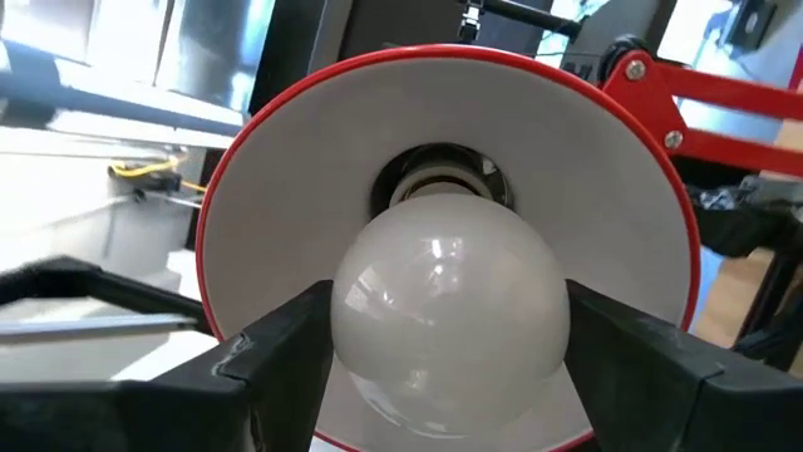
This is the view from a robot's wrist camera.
Along the camera's depth axis, the white lightbulb at pixel [446, 308] relative to the socket at pixel [439, 180] is closer.
The socket at pixel [439, 180] is the target; the vertical direction the white lightbulb at pixel [446, 308] needs to travel in the image is up.
